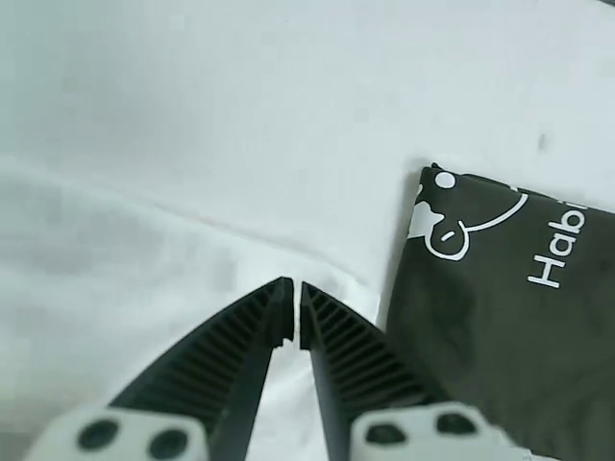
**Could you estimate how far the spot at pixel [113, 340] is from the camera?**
Measured from the camera, the spot at pixel [113, 340] is 251 mm away.

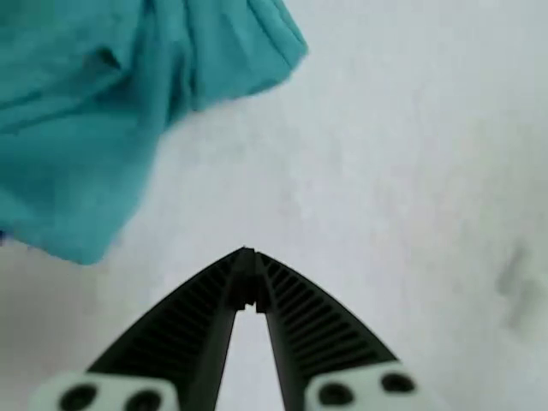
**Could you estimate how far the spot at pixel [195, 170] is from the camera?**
Measured from the camera, the spot at pixel [195, 170] is 201 mm away.

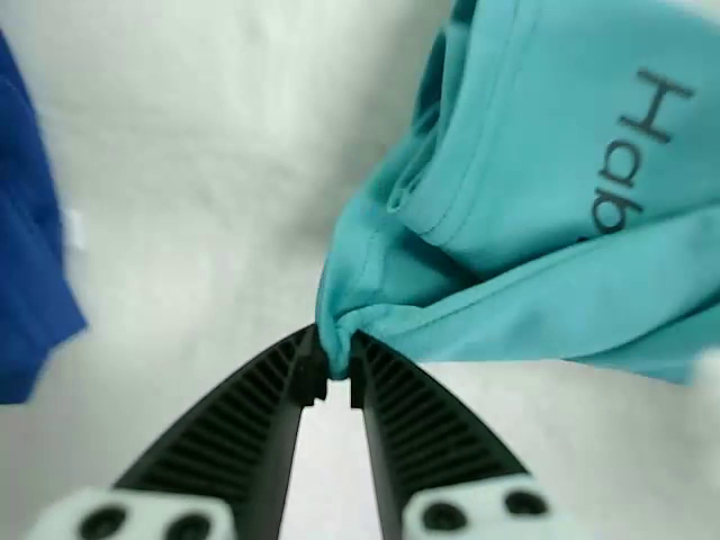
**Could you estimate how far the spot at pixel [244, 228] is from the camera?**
Measured from the camera, the spot at pixel [244, 228] is 175 mm away.

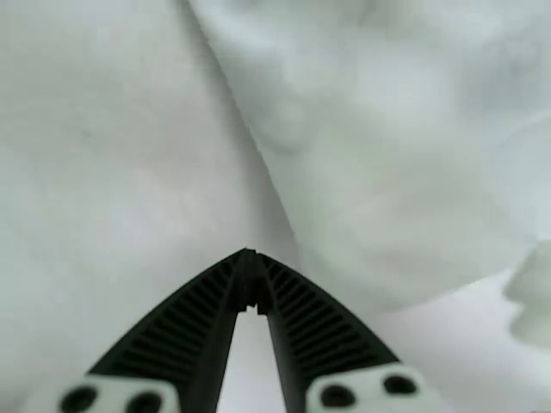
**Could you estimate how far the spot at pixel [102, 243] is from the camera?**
Measured from the camera, the spot at pixel [102, 243] is 179 mm away.

